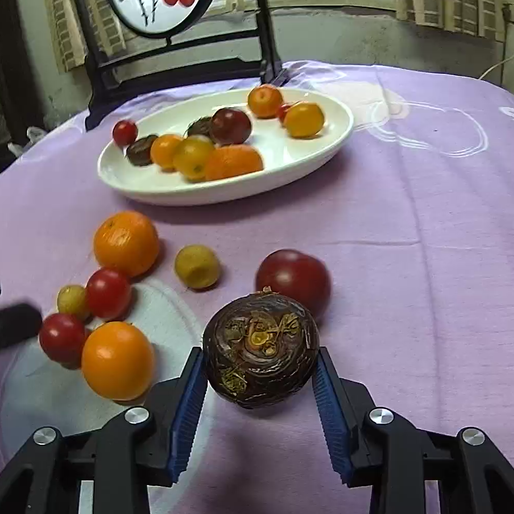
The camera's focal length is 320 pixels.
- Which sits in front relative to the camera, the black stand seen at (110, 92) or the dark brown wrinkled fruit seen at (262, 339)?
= dark brown wrinkled fruit
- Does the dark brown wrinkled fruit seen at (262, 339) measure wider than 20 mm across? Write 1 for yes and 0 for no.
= 1
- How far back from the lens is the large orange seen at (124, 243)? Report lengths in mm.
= 184
